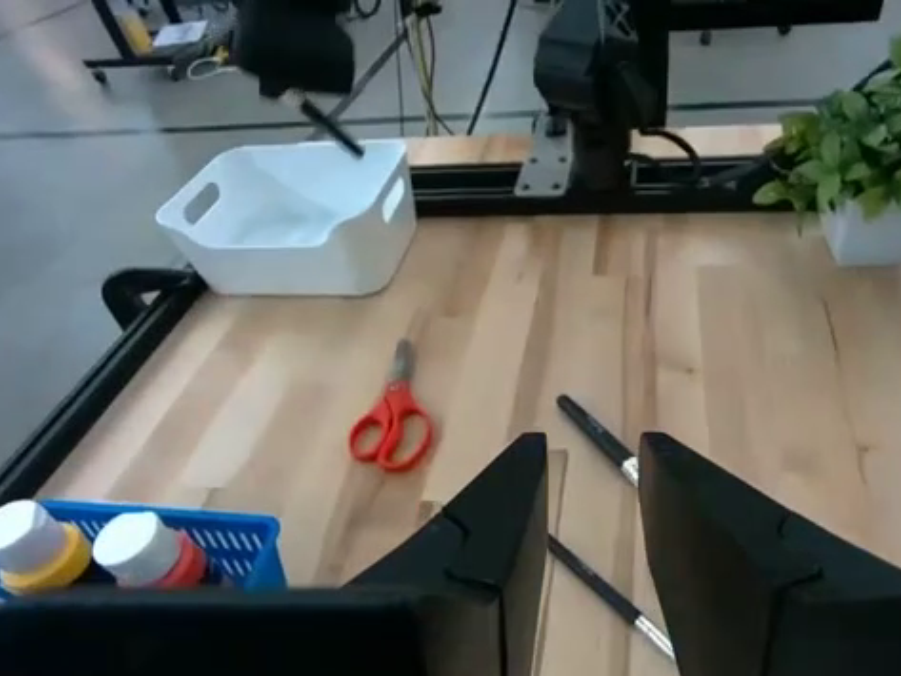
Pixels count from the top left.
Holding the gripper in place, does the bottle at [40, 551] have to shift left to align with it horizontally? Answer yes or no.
no
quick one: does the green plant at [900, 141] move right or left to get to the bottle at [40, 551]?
left
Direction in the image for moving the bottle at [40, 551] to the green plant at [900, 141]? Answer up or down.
up
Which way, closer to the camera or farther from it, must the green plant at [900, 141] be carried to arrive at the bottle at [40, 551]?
closer
